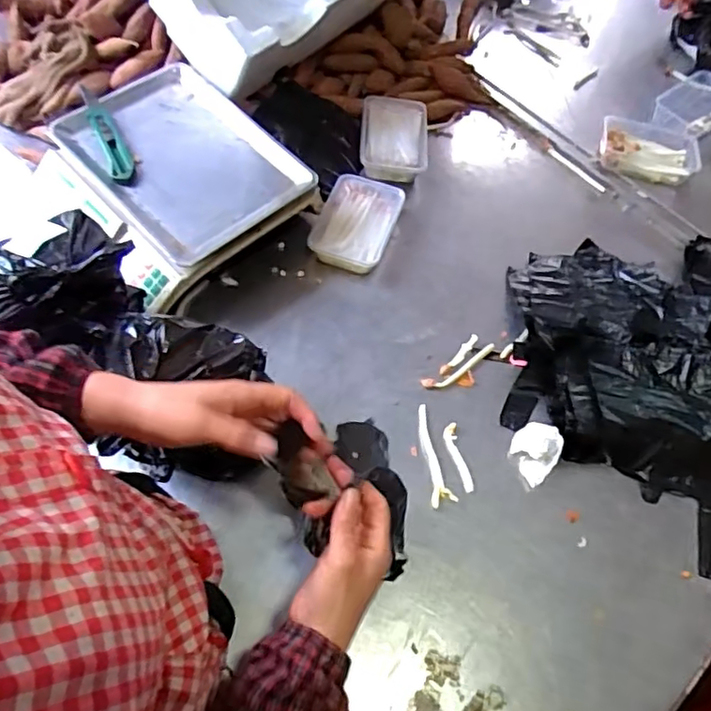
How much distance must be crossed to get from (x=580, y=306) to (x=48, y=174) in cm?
83.3

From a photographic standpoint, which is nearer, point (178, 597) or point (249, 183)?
point (178, 597)

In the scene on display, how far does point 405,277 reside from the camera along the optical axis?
90.3cm

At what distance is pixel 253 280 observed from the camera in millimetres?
888

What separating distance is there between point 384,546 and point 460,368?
384 mm

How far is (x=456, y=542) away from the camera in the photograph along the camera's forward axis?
2.279 feet

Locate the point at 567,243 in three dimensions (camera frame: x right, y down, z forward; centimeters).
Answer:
(32.9, -17.4, 92.3)

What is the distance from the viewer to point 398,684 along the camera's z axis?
617 mm

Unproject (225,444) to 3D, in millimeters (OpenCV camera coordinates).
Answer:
(-94, 64, 428)

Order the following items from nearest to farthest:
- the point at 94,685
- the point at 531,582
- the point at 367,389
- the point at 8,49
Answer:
the point at 94,685 < the point at 531,582 < the point at 367,389 < the point at 8,49

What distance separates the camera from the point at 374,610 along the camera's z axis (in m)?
0.653

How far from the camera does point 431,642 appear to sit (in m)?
0.641

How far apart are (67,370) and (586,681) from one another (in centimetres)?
59.6

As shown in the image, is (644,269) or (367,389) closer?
(367,389)

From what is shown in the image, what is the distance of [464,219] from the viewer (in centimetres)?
96.5

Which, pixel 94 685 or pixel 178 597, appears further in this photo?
pixel 178 597

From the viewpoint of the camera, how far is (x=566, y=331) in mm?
828

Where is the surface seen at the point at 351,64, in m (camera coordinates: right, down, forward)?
(-0.008, -0.519, 1.057)

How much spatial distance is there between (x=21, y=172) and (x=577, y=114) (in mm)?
953

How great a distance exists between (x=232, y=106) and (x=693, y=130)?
80.6 cm

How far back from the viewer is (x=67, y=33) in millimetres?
969

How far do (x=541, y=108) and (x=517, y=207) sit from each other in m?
0.255

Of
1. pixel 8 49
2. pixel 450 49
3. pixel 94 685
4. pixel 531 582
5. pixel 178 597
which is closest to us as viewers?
pixel 94 685
